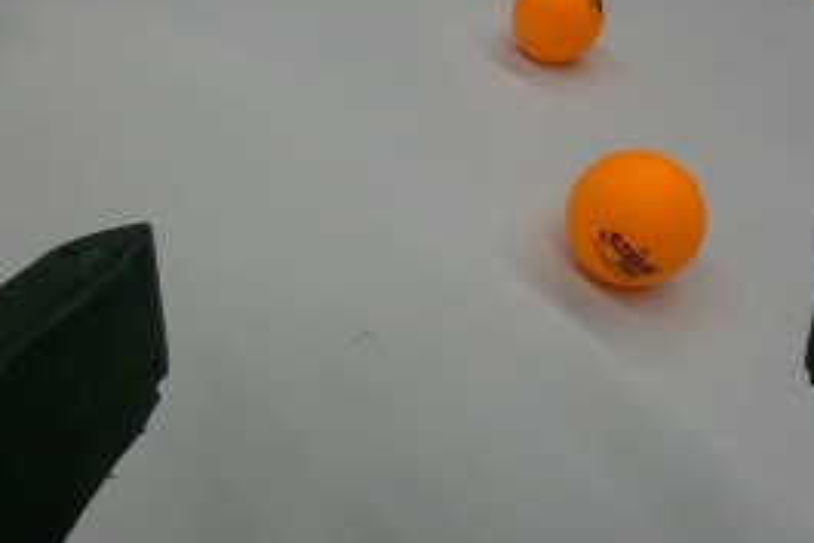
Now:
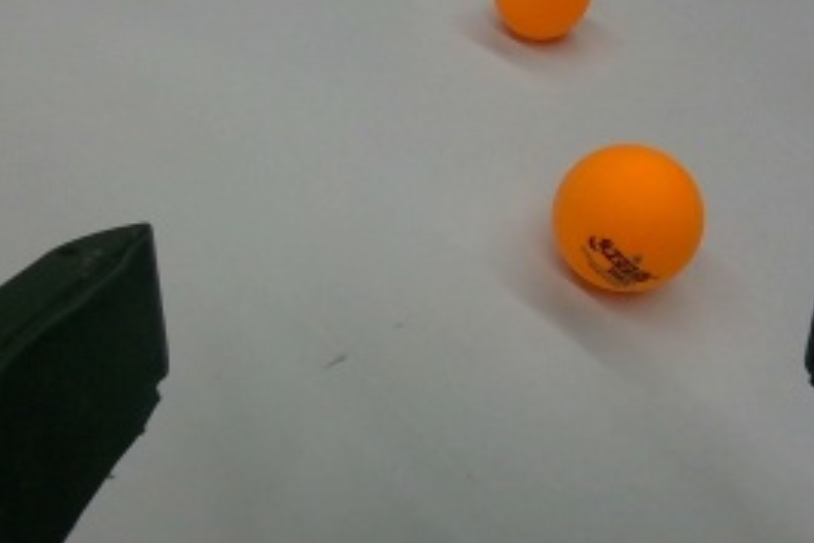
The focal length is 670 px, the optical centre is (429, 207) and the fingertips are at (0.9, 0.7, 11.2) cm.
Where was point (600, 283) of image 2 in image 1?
[608, 277]
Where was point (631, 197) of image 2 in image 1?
[640, 196]
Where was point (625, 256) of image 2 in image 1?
[633, 249]
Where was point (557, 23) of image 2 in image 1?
[571, 46]
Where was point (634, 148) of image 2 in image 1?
[643, 154]
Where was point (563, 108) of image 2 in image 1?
[575, 124]
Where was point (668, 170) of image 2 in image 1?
[674, 173]
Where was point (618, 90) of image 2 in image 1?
[627, 111]
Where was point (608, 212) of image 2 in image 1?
[618, 209]
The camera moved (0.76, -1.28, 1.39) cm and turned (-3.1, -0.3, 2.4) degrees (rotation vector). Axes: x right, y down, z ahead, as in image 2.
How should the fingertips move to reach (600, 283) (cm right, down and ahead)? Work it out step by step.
Match in image 1: (608, 277)
Lens distortion: small
Without the rotation = (608, 277) rotated by (3.1, 0.3, -2.4) degrees = (613, 233)
Shift in y = 233 - 283 = -50 px
Pixels from centre = 233 - 207 = 26 px
Depth = (focal length * move down - pixels from centre * move ahead) / shift = (670 * (-1.28) - 26 * 1.39) / (-50) = (-857.6 - 36.14) / (-50) = -893.74 / (-50) = 17.9 cm
Right of the camera = (x - centre x) * depth / focal length = (600 - 429) * 17.9 / 670 = 4.6 cm
Down from the camera = (y - centre y) * depth / focal length = (283 - 207) * 17.9 / 670 = 2.0 cm
Offset = (right, down, depth) - fingertips = (4.6, 2.0, 17.9) - (0.9, 0.7, 11.2) = (3.7, 1.3, 6.7) cm
Between the fingers? no
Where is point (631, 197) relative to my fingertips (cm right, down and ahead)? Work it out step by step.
Match in image 1: (640, 196)
Lens distortion: small
Without the rotation = (640, 196) rotated by (3.1, 0.3, -2.4) degrees = (643, 151)
Shift in y = 151 - 197 = -46 px
Pixels from centre = 151 - 207 = -56 px
Depth = (focal length * move down - pixels from centre * move ahead) / shift = (670 * (-1.28) - (-56) * 1.39) / (-46) = (-857.6 - (-77.84)) / (-46) = -779.76 / (-46) = 17.0 cm
Right of the camera = (x - centre x) * depth / focal length = (631 - 429) * 17.0 / 670 = 5.1 cm
Down from the camera = (y - centre y) * depth / focal length = (197 - 207) * 17.0 / 670 = -0.3 cm
Offset = (right, down, depth) - fingertips = (5.1, -0.3, 17.0) - (0.9, 0.7, 11.2) = (4.2, -1.0, 5.8) cm
Between the fingers? no
